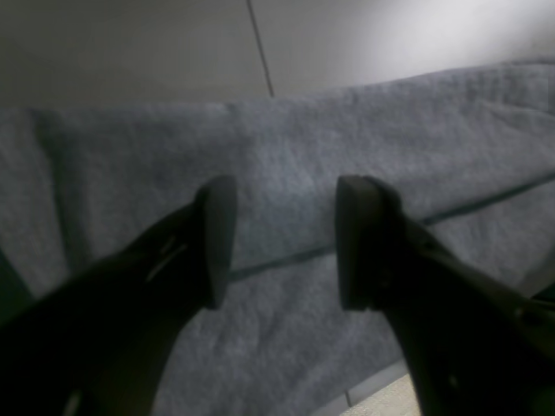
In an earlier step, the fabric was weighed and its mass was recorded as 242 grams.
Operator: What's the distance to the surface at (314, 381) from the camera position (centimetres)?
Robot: 16.2 cm.
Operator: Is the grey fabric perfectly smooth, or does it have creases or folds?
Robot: The grey fabric has creases or folds.
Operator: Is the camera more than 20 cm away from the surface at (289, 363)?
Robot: no
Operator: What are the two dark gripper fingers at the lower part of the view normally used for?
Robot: Grasping and holding objects
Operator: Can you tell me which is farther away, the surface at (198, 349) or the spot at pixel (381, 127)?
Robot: The spot at pixel (381, 127) is farther.
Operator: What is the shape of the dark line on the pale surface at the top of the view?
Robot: The line is thin and nearly straight.
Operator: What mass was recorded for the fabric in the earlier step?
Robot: 242 grams
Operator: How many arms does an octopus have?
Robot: Eight arms
